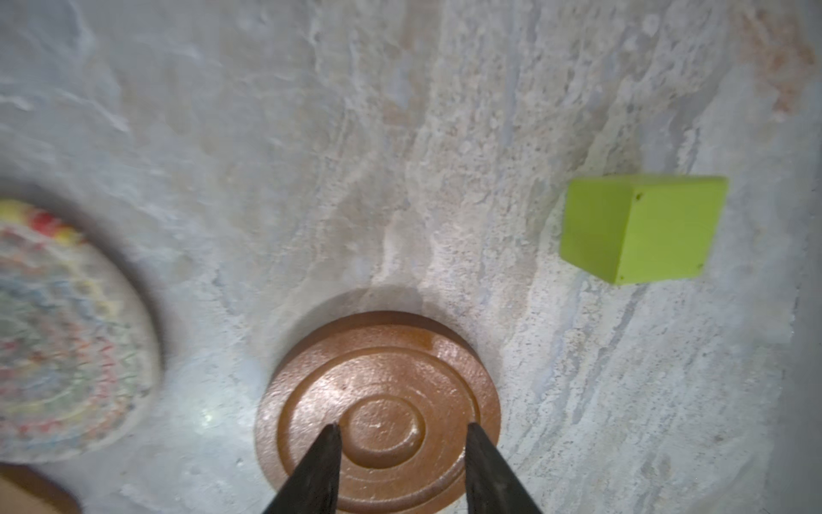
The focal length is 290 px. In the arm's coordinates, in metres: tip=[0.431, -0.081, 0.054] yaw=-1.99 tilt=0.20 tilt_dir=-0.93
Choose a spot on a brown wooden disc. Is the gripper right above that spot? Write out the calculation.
Brown wooden disc: at (383, 373)
Spot straight below the gripper: (394, 383)
Offset right in the image ≈ -0.004 m
Offset up in the image ≈ 0.005 m
Image right, in the arm's axes = (cos(yaw), sin(yaw)) = (cos(-1.99), sin(-1.99)) = (-0.407, -0.913)
Image up, in the arm's axes = (-sin(yaw), cos(yaw)) = (0.913, -0.407)
Move = offset right × image right + offset up × image up = -0.004 × (-0.407, -0.913) + 0.005 × (0.913, -0.407) = (0.006, 0.002) m
Goal = tip + move = (0.431, -0.081) + (0.006, 0.002) = (0.437, -0.079) m
Length of the move = √(0.006² + 0.002²) = 0.006 m
Lined up (within 0.02 m)? 0.006 < 0.02, so yes
